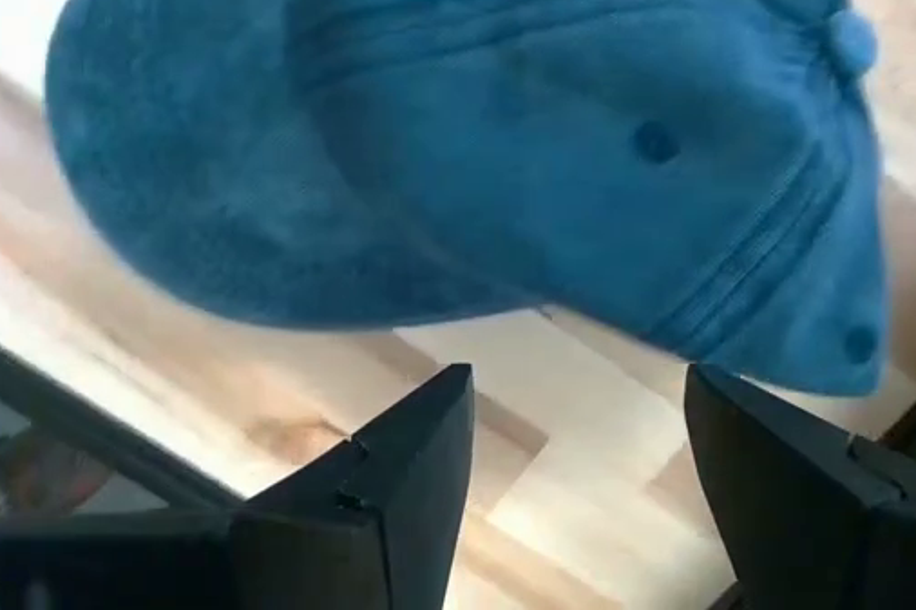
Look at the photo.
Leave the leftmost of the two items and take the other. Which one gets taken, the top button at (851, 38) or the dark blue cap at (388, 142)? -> the top button
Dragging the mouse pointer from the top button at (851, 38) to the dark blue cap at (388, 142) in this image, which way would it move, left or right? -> left
